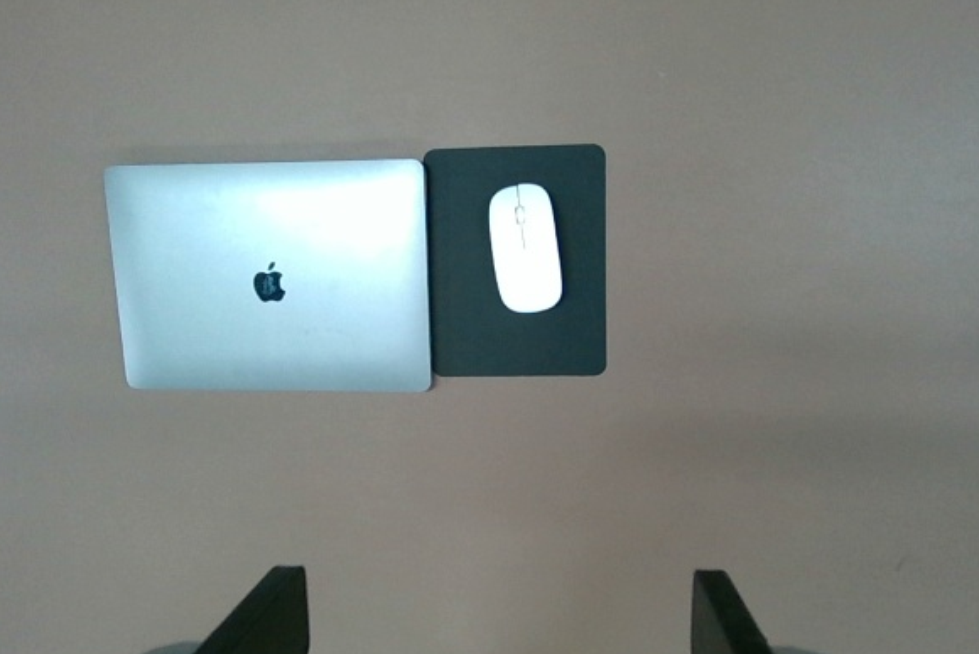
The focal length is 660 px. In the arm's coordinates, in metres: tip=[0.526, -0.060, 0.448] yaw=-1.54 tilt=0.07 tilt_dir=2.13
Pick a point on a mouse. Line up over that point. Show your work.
Mouse: pixel (525, 254)
Spot straight below the gripper: (561, 360)
Error right in the image: about -0.029 m
Error up in the image: about 0.098 m
Image right, in the arm's axes = (cos(yaw), sin(yaw)) = (cos(-1.54), sin(-1.54)) = (0.031, -1.000)
Image up, in the arm's axes = (-sin(yaw), cos(yaw)) = (1.000, 0.031)
Move = error right * image right + error up * image up = -0.029 * (0.031, -1.000) + 0.098 * (1.000, 0.031) = (0.097, 0.032) m
New position = tip + move = (0.526, -0.060) + (0.097, 0.032) = (0.623, -0.028) m
Length of the move = sqrt(0.097^2 + 0.032^2) = 0.102 m
Lined up to begin with (within 0.02 m)? 0.102 >= 0.02, so no
